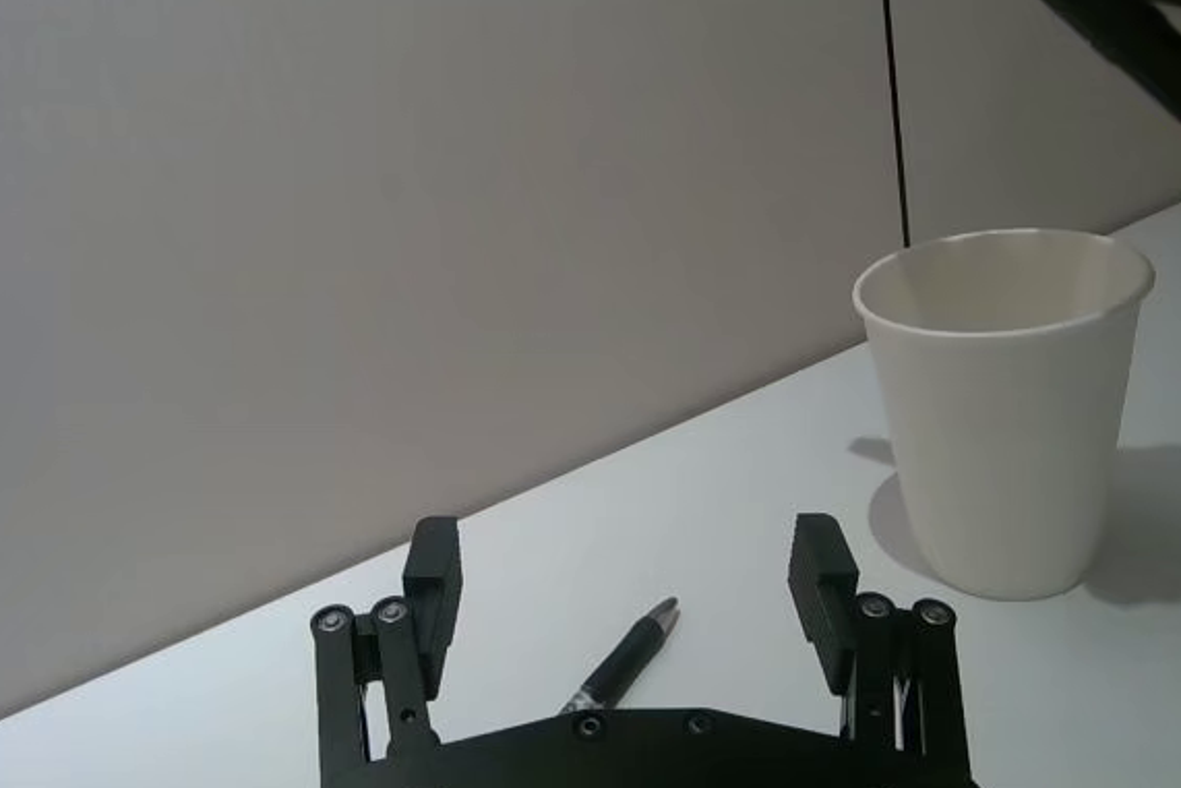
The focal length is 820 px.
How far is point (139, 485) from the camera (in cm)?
36.0
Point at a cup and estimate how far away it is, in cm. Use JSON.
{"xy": [1010, 431], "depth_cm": 25.4}
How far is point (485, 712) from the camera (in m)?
0.302
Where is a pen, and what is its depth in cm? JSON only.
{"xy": [607, 685], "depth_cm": 28.7}
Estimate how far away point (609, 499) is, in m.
0.409
